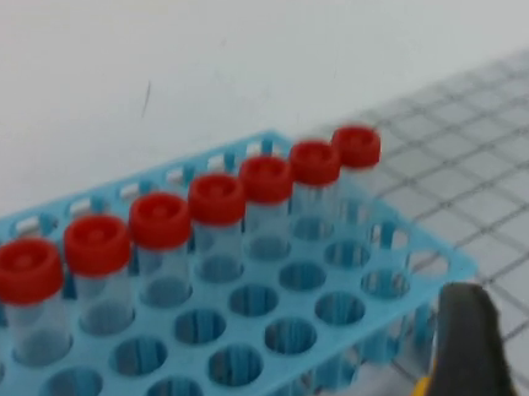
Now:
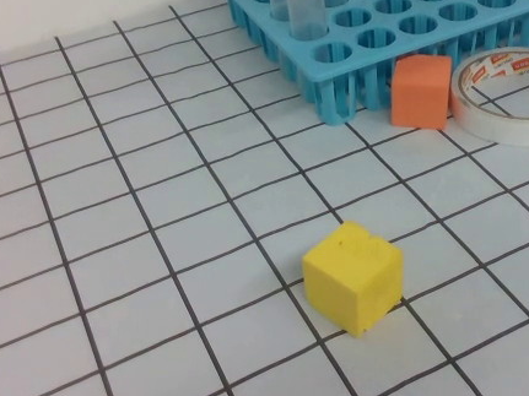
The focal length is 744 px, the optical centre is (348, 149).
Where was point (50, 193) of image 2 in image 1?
out of view
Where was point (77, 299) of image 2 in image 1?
out of view
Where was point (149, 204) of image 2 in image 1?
out of view
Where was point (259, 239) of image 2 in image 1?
out of view
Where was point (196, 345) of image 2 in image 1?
out of view
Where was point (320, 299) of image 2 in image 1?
out of view
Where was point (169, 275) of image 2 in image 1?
out of view
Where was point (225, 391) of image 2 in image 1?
out of view
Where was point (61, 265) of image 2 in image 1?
out of view
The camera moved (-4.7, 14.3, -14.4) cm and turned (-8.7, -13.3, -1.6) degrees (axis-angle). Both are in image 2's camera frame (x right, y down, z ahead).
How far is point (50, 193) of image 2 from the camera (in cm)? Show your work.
Same point in image 1: out of view, so can't triangulate
Depth by eye ≈ 45.5 cm
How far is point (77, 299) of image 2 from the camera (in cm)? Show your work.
Same point in image 1: out of view, so can't triangulate
Depth by eye ≈ 38.5 cm
